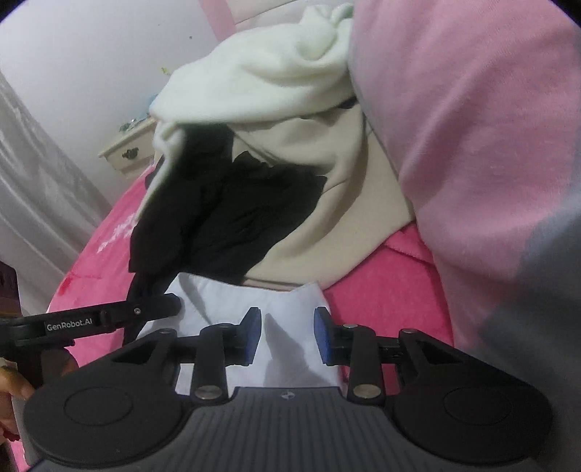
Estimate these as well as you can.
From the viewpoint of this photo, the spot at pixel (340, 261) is 207 mm away.
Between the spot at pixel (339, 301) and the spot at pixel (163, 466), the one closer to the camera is the spot at pixel (163, 466).
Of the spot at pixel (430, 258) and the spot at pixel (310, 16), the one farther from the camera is the spot at pixel (310, 16).
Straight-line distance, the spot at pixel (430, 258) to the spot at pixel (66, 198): 1440 mm.
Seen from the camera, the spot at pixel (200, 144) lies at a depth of 270 mm.
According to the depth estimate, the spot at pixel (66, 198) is 971 mm from the camera.
